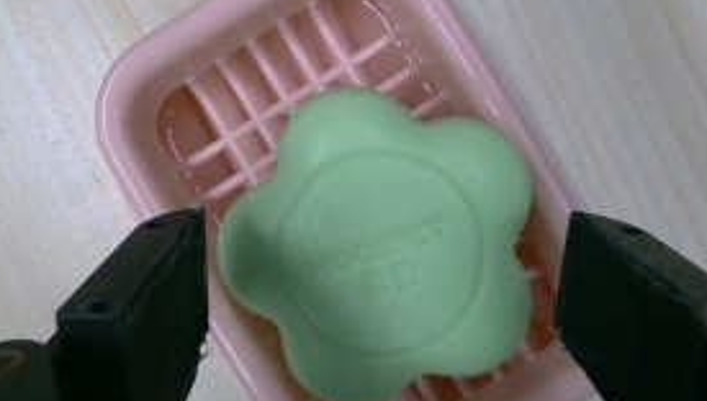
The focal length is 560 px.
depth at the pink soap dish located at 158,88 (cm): 12.8
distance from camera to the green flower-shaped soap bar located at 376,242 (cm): 10.5
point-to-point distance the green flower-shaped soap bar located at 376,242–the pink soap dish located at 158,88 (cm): 6.4
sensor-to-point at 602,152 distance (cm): 15.8
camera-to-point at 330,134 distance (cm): 10.6
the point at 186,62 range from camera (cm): 12.8
